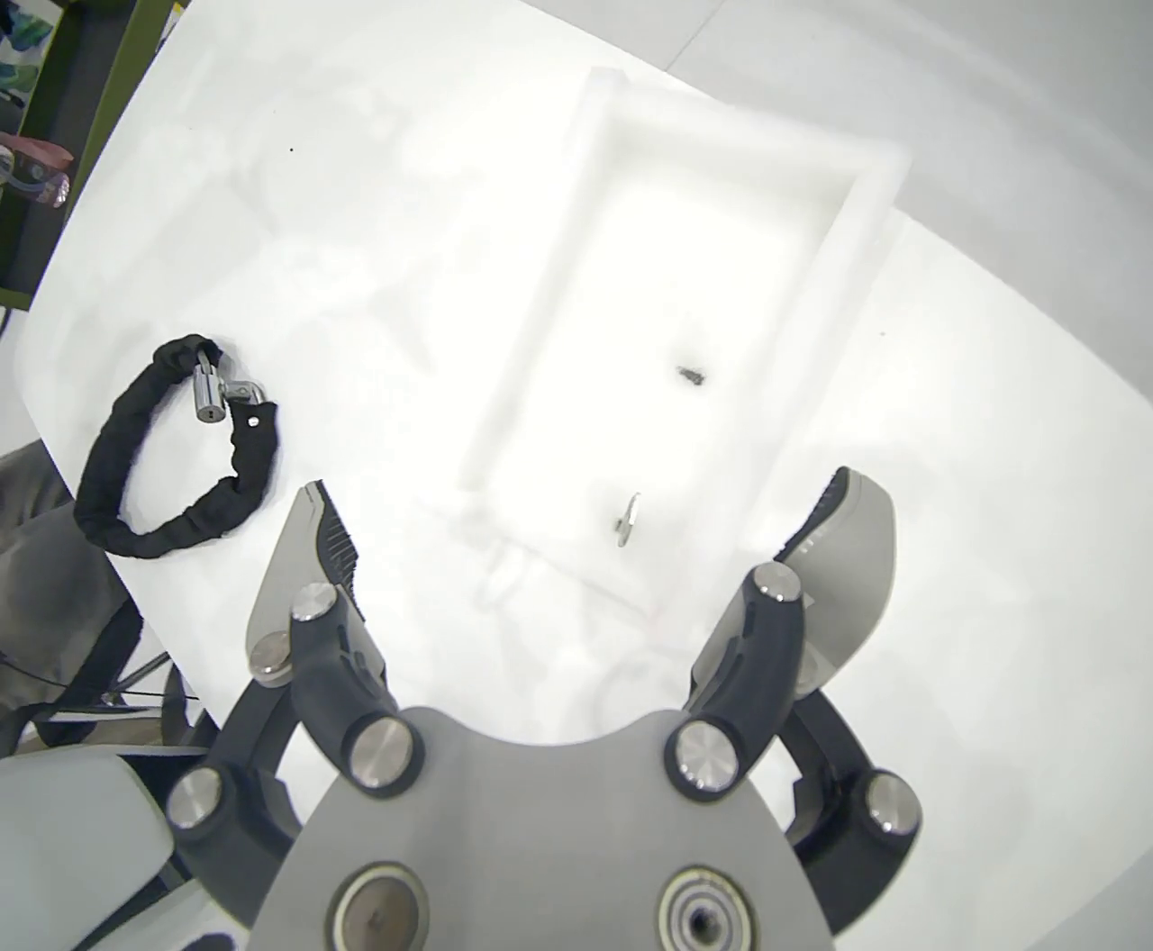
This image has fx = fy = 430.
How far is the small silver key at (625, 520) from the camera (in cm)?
24.6
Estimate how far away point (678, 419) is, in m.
0.236
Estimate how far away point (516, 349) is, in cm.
26.4
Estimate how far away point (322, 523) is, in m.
0.102
